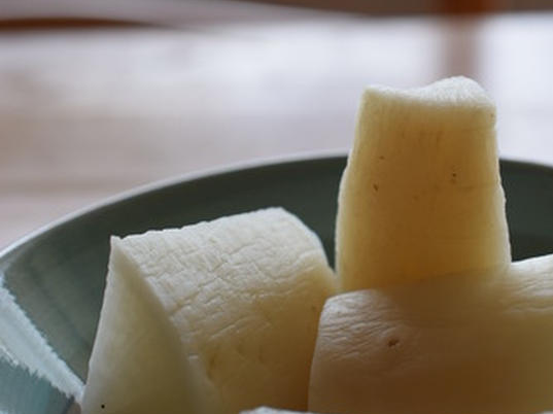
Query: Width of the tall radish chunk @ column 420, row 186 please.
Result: The tall radish chunk @ column 420, row 186 is roughly 3.9 cm across.
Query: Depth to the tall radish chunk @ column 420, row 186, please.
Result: The tall radish chunk @ column 420, row 186 is at a depth of 43.4 cm.
